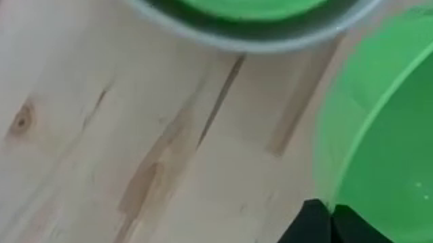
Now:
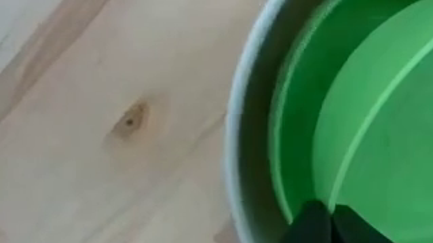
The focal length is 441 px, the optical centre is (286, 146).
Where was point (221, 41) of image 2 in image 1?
[82, 43]
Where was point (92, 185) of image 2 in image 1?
[2, 181]
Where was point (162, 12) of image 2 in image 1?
[28, 31]
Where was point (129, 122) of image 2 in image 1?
[21, 123]
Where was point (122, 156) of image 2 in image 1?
[22, 152]
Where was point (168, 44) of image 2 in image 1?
[39, 54]
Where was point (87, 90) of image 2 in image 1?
out of view
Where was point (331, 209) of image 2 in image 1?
on the gripper
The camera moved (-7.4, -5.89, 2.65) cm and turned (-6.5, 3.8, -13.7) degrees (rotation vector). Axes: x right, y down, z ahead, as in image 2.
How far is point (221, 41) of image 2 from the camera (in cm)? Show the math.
Same point in image 1: (82, 43)
Lens distortion: small
With the camera's turn undone = (82, 43) rotated by (6.5, -3.8, 13.7) degrees = (75, -69)
Parallax in x = 75 - 221 = -146 px
Pixels from centre = 75 - 286 = -211 px
Depth = (focal length * move right - pixels from centre * move ahead) / parallax = (441 * (-7.4) - (-211) * 2.65) / (-146) = (-3263.4 - (-559.15)) / (-146) = -2704.25 / (-146) = 18.5 cm
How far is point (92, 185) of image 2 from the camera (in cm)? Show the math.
Same point in image 1: (2, 181)
Lens distortion: small
With the camera's turn undone = (2, 181) rotated by (6.5, -3.8, 13.7) degrees = (-37, 56)
Parallax in x = -37 - 92 = -129 px
Pixels from centre = -37 - 286 = -323 px
Depth = (focal length * move right - pixels from centre * move ahead) / parallax = (441 * (-7.4) - (-323) * 2.65) / (-129) = (-3263.4 - (-855.95)) / (-129) = -2407.45 / (-129) = 18.7 cm
